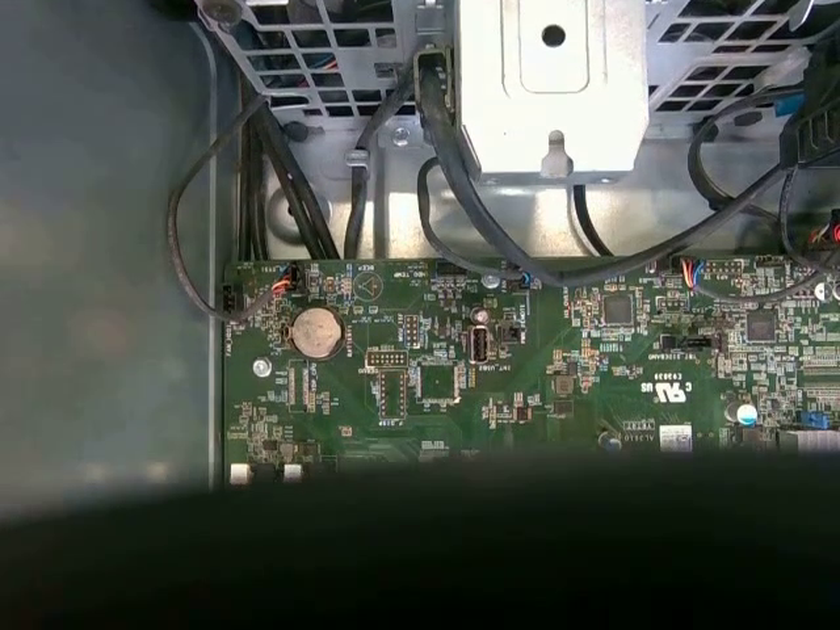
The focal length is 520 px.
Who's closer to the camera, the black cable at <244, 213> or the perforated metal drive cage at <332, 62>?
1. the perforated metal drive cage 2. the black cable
1
